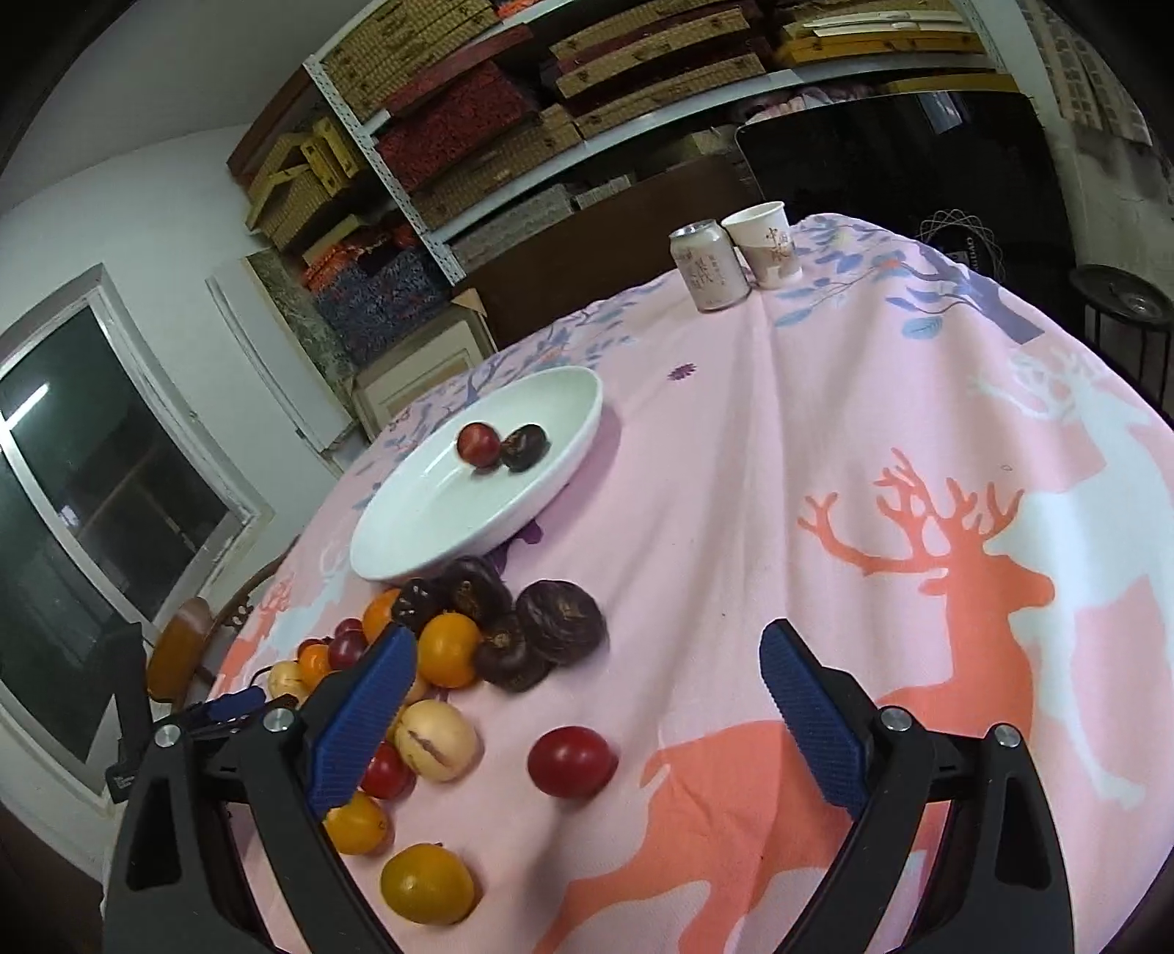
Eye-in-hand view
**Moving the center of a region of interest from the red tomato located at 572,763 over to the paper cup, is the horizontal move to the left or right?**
right

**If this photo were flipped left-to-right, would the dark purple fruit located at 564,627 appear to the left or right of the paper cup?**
right

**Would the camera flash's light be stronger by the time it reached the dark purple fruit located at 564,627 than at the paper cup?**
yes

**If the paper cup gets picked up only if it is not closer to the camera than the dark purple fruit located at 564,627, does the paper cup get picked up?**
yes

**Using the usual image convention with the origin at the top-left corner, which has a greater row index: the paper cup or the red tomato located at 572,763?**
the red tomato

